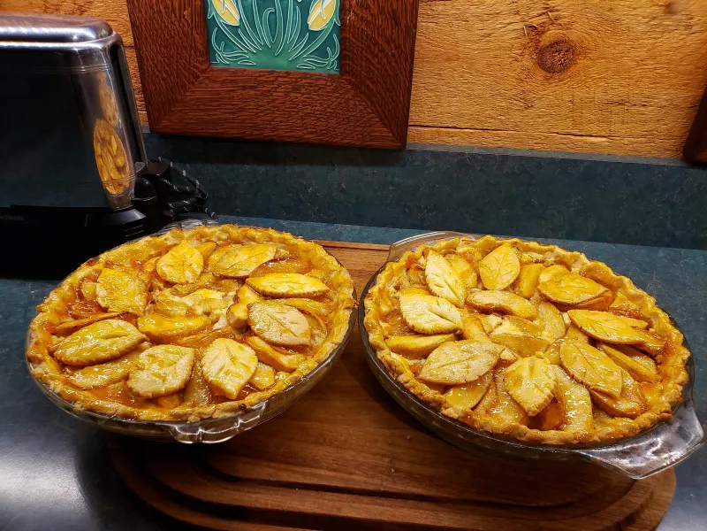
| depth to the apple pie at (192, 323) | 53 cm |
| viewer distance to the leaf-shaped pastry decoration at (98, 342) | 50 cm |
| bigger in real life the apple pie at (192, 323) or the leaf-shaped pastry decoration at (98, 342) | The apple pie |
